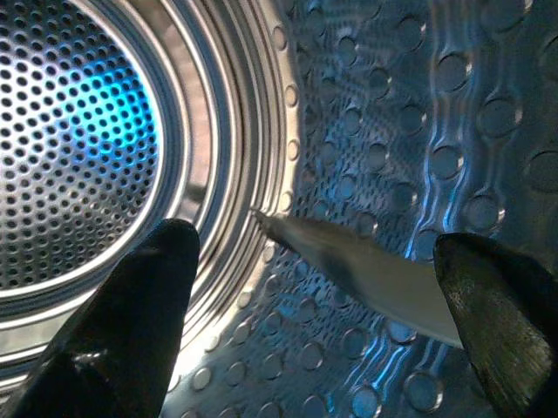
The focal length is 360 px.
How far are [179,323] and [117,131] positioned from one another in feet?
1.32

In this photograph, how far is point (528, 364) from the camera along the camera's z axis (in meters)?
0.06

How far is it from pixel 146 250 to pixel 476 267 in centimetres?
7.2

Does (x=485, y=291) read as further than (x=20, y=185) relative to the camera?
No

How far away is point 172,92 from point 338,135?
205 millimetres

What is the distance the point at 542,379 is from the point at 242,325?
1.154 feet

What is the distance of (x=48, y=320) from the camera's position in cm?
38.5

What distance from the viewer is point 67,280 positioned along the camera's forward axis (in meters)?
0.41

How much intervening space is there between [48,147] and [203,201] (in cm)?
17.9

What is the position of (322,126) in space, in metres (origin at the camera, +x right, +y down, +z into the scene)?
(0.044, -0.088, 0.383)

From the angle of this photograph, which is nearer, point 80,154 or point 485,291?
point 485,291

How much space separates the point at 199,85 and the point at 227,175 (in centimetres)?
10.9

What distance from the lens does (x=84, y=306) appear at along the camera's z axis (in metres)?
0.06

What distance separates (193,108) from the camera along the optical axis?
0.43 metres

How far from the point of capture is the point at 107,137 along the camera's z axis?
1.374 feet

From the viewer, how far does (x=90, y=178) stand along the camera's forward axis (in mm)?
416

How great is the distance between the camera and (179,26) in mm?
382

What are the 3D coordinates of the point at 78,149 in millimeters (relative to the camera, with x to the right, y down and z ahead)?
(-232, -68, 408)

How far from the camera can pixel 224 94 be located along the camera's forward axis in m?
0.42

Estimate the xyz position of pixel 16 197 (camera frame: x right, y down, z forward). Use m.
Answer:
(-0.287, -0.012, 0.386)
